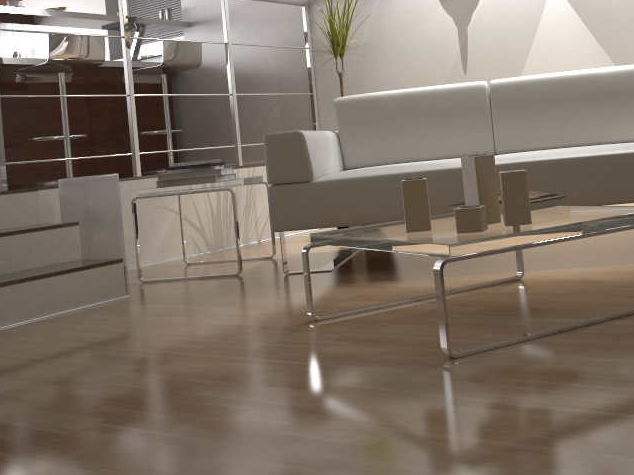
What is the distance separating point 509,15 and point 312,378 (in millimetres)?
3364

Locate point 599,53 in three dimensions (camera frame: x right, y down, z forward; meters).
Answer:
(1.49, -0.96, 4.46)

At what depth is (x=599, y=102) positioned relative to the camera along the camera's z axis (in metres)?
3.74

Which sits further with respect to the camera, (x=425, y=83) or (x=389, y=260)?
(x=425, y=83)

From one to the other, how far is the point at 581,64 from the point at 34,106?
3.30 metres

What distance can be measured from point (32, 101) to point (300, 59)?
5.58ft

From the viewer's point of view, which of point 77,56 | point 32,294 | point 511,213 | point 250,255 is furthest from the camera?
point 77,56

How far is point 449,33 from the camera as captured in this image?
16.4 feet

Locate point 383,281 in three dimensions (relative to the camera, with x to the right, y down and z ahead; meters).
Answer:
(0.24, 0.15, 3.19)

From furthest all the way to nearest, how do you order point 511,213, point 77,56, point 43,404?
point 77,56, point 511,213, point 43,404

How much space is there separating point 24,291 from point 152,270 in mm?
1188

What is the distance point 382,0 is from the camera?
523cm

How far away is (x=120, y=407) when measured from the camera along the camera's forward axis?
6.20 ft

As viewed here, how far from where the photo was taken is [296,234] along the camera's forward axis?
541cm

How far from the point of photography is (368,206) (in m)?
3.39

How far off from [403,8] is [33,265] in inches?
109

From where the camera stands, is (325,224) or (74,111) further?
(74,111)

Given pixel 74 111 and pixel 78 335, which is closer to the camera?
pixel 78 335

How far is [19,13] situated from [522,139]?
10.3 ft

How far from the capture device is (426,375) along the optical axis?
6.13ft

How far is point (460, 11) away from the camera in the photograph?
4.92 m

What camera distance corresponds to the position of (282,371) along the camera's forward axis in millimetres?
2039

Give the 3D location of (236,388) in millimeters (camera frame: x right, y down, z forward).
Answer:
(-170, 316, 1937)
